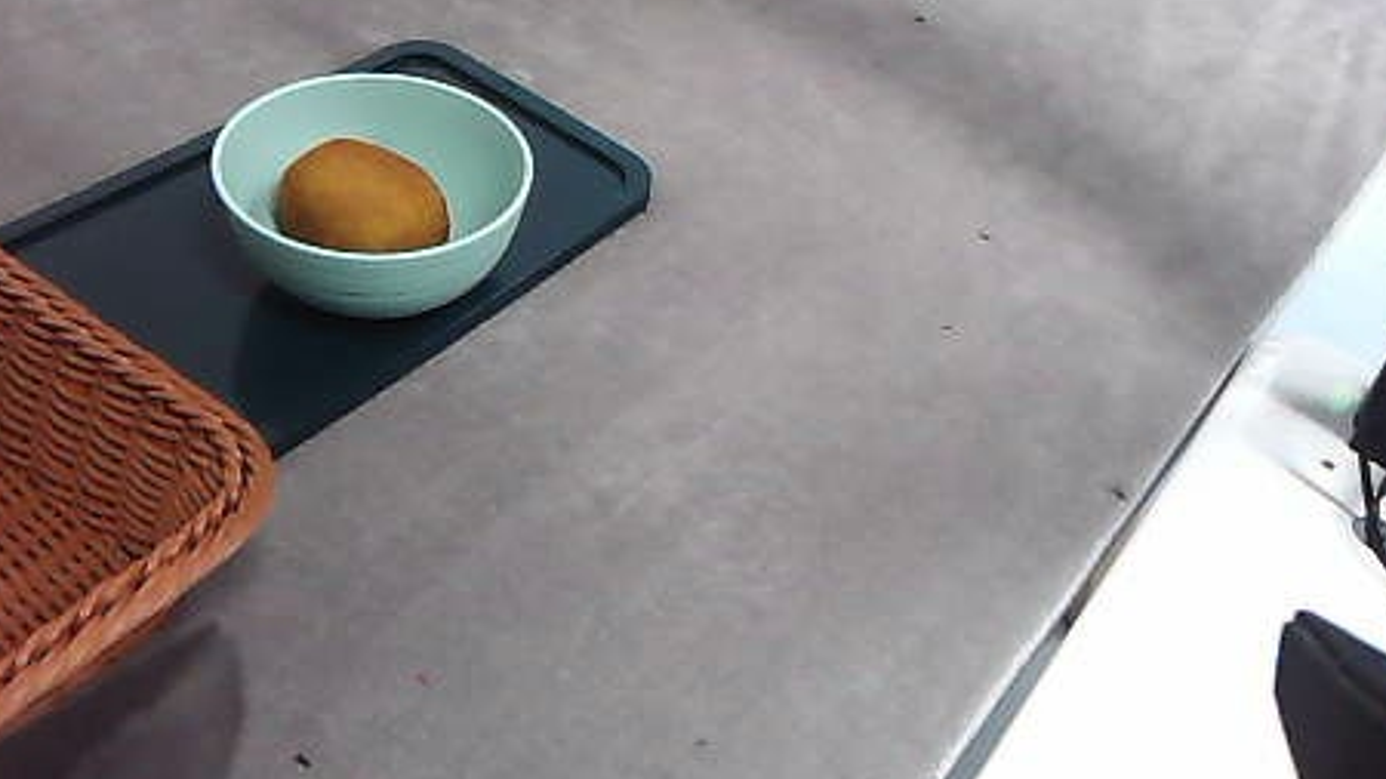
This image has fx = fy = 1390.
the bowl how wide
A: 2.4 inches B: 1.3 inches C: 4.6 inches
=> C
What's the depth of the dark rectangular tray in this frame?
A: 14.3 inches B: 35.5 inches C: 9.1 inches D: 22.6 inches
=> D
